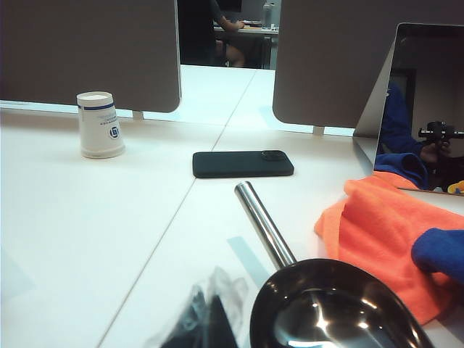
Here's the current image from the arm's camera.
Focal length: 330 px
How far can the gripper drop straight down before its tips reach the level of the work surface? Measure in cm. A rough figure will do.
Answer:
roughly 16 cm
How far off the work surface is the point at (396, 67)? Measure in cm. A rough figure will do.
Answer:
roughly 17 cm
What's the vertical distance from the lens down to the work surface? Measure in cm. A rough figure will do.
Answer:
roughly 24 cm
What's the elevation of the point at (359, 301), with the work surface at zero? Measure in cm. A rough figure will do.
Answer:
roughly 4 cm
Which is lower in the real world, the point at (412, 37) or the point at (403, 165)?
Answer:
the point at (403, 165)
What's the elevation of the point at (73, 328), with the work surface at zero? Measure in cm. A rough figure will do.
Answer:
roughly 0 cm
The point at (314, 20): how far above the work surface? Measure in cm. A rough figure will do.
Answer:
roughly 22 cm
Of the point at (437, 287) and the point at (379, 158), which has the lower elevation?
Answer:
the point at (437, 287)
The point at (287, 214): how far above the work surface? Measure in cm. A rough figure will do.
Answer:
roughly 0 cm
